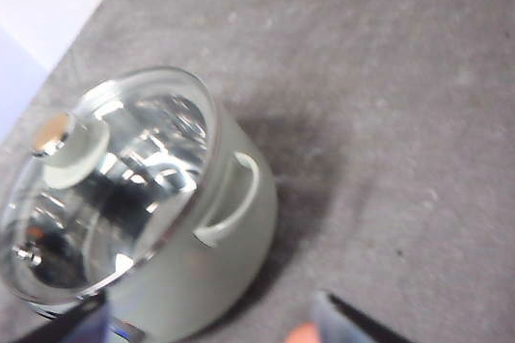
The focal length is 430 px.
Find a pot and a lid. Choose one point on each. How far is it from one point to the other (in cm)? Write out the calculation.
Pot: pixel (141, 198), depth ≈ 49.3 cm
Lid: pixel (115, 167), depth ≈ 47.2 cm
Offset in the image plane ≈ 4.2 cm
Depth offset = 49.3 - 47.2 = 2.1 cm
Total distance = √(offset in the image plane² + depth offset²) = √(4.2² + 2.1²) = 4.7 cm
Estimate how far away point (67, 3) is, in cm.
108.9
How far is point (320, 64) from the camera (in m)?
0.50
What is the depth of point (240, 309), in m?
0.40
